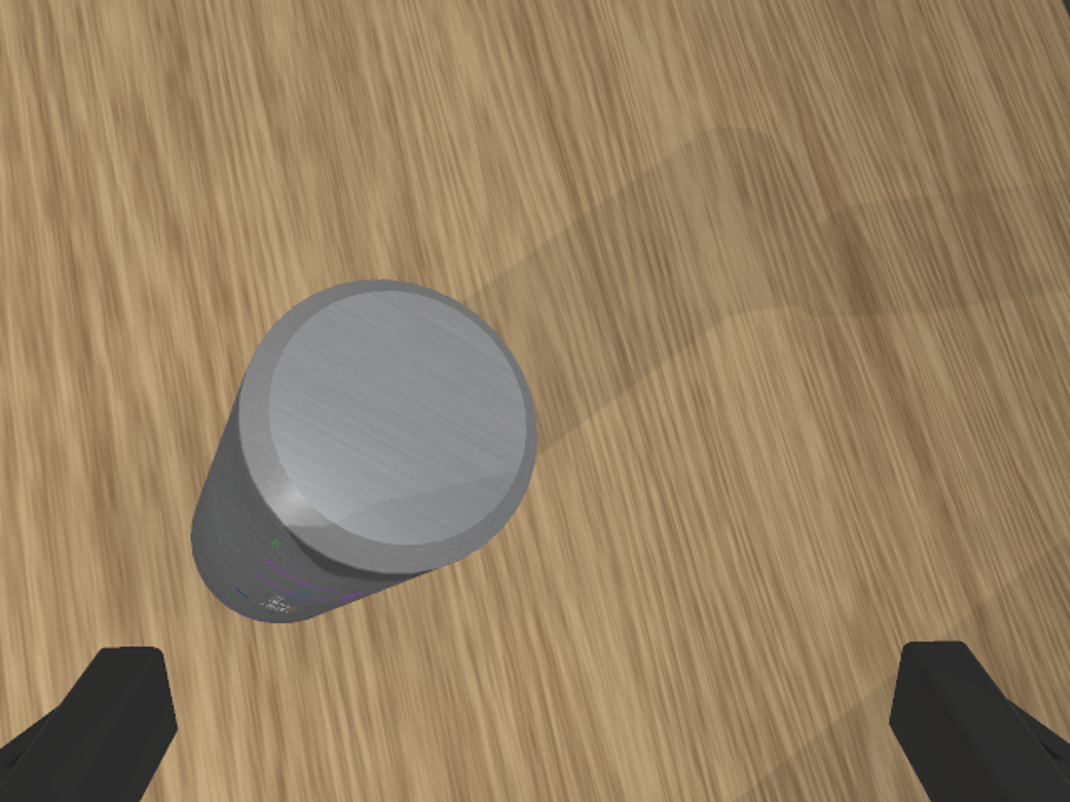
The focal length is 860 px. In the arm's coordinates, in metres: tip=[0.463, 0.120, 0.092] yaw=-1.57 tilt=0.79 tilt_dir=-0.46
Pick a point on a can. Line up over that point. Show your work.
Can: pixel (361, 451)
Going straight down, the gripper lands at: (306, 688)
Gap right in the picture ≈ -0.017 m, after correcting for the viewing angle (in raw pixels, the point is right of the landing spot)
Gap up in the picture ≈ 0.037 m
Picture right, in the arm's axes = (cos(yaw), sin(yaw)) = (cos(-1.57), sin(-1.57)) = (0.001, -1.000)
Picture up, in the arm's axes = (-sin(yaw), cos(yaw)) = (1.000, 0.001)
Move = gap right × picture right + gap up × picture up = -0.017 × (0.001, -1.000) + 0.037 × (1.000, 0.001) = (0.037, 0.017) m
Goal = tip + move = (0.463, 0.120) + (0.037, 0.017) = (0.500, 0.137) m
Length of the move = √(0.037² + 0.017²) = 0.041 m
Lined up already (within 0.02 m)? 0.041 ≥ 0.02, so no
